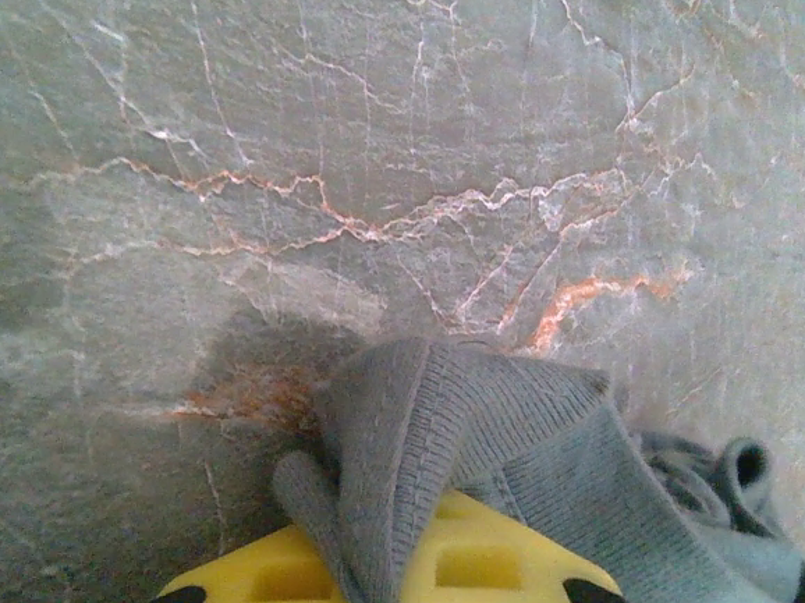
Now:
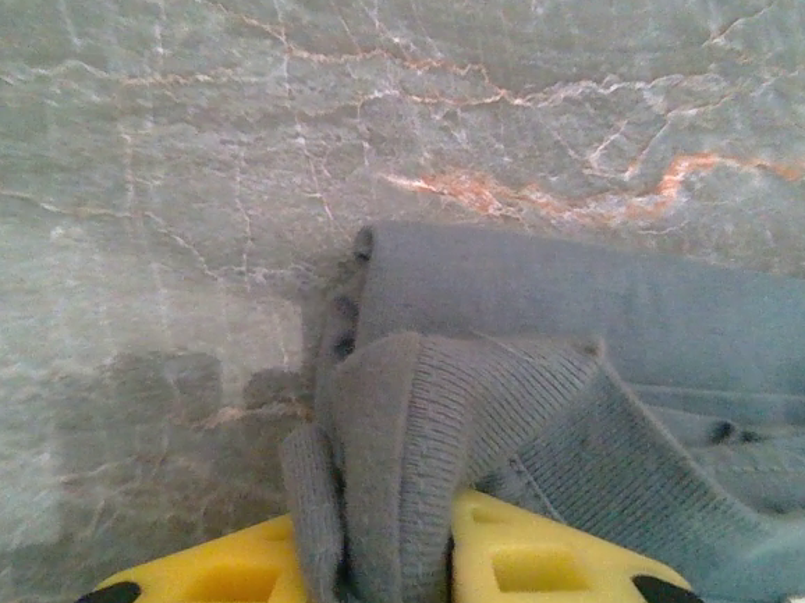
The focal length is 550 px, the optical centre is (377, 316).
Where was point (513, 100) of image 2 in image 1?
[362, 235]
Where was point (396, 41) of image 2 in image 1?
[161, 136]
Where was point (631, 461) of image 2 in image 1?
moved
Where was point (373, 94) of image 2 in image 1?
[103, 251]
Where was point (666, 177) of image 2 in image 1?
[544, 320]
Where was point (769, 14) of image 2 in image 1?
[684, 87]
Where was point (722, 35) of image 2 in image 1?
[635, 116]
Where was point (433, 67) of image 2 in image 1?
[232, 187]
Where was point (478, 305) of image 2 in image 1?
out of view
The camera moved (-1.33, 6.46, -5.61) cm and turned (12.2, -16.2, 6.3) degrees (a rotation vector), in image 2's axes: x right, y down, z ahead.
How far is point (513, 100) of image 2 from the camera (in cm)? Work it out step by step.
In image 1: (362, 235)
Lens distortion: small
Without the rotation = (362, 235) rotated by (-12.2, 16.2, -6.3) degrees = (518, 346)
Shift in y = 346 - 100 = 246 px
Pixels from centre = 346 - 316 = 30 px
Depth = (focal length × move down - pixels from centre × move ahead) / shift = (550 × 6.46 - 30 × (-5.61)) / 246 = (3553 - (-168.3)) / 246 = 3721.3 / 246 = 15.1 cm
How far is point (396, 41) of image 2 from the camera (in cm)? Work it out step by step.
In image 1: (161, 136)
Lens distortion: small
Without the rotation = (161, 136) rotated by (-12.2, 16.2, -6.3) degrees = (322, 281)
Shift in y = 281 - 41 = 240 px
Pixels from centre = 281 - 316 = -35 px
Depth = (focal length × move down - pixels from centre × move ahead) / shift = (550 × 6.46 - (-35) × (-5.61)) / 240 = (3553 - 196.35) / 240 = 3356.65 / 240 = 14.0 cm
